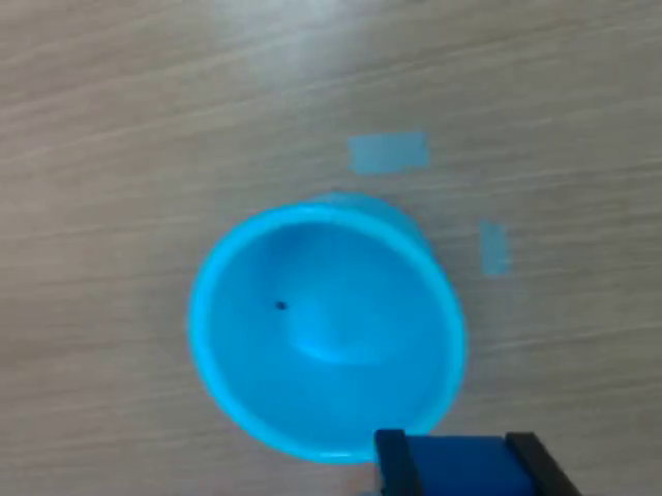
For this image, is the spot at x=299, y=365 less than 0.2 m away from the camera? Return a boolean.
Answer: False
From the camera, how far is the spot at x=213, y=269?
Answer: 0.225 m
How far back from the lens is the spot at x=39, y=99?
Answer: 0.296 m
